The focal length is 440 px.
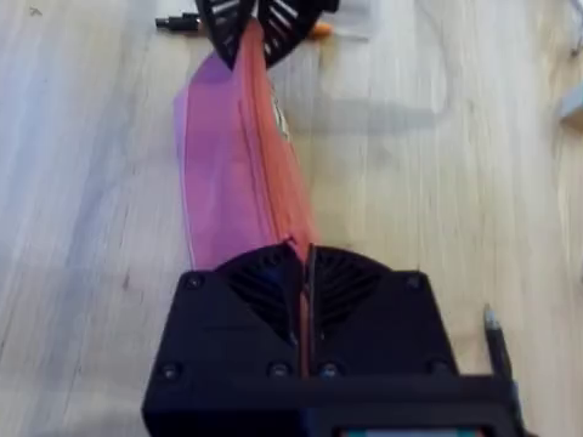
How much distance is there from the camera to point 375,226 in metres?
0.349

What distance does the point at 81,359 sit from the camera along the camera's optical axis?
0.281 meters

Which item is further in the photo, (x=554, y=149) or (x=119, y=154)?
(x=554, y=149)

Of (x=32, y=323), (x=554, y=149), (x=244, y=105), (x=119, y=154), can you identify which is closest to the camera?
(x=244, y=105)

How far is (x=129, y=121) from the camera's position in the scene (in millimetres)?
330

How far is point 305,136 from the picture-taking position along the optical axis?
35.8 cm

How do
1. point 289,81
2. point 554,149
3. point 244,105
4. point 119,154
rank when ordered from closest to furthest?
point 244,105, point 119,154, point 289,81, point 554,149

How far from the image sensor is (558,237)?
0.384 m

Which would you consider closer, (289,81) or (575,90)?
(289,81)

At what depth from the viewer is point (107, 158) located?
1.046ft

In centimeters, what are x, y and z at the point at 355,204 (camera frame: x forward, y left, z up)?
(35.1, -5.0, 1.1)

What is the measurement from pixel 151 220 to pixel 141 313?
2.52 inches

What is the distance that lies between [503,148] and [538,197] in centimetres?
5.3

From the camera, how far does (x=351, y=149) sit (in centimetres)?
36.4

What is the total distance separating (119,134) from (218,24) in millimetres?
118

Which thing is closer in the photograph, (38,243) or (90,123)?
(38,243)

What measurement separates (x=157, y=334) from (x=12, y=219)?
12.1 centimetres

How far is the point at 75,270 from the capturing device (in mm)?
294

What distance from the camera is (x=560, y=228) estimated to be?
38.7 centimetres

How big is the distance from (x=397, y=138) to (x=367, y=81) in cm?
5.8

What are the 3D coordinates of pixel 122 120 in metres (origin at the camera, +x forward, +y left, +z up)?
(0.329, 0.125, 0.072)

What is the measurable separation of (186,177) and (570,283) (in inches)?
12.91

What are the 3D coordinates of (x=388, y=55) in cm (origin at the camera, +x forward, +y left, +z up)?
(39.9, -8.7, 14.8)
